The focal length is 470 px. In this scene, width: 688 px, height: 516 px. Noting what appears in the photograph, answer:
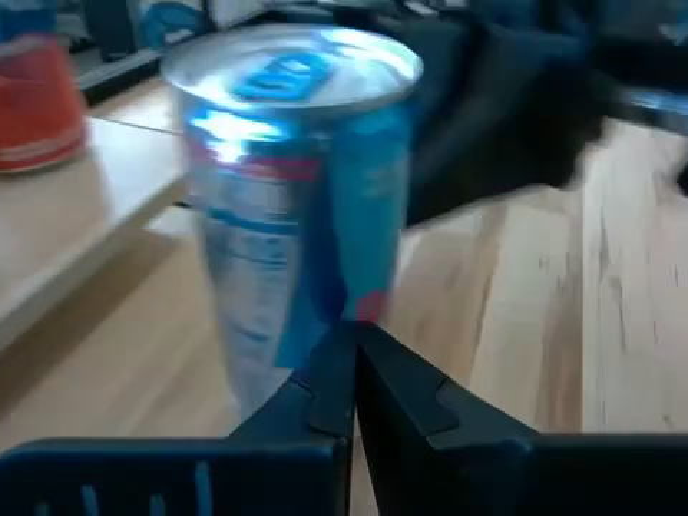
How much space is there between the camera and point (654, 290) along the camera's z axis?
24.9 cm

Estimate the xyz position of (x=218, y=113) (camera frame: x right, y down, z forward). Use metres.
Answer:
(-0.024, -0.028, 0.088)

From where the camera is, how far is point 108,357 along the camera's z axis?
0.648ft

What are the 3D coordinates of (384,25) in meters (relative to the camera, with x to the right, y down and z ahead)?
(0.016, -0.096, 0.193)

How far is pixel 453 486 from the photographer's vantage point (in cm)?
5.1

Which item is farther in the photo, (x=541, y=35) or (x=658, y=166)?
(x=658, y=166)

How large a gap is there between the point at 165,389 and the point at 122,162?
0.126 meters

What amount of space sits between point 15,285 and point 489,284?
0.216 metres

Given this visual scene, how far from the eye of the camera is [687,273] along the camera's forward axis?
261 millimetres

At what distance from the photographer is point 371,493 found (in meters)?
0.161

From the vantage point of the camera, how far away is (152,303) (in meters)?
0.224

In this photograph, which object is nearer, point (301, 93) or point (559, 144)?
point (301, 93)

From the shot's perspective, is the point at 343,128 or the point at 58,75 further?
the point at 58,75

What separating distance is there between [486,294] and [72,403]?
0.196 metres

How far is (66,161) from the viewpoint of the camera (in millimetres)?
238

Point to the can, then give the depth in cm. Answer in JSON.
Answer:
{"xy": [290, 187], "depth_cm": 9.3}

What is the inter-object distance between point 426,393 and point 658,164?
373mm

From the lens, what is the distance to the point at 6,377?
0.186 m
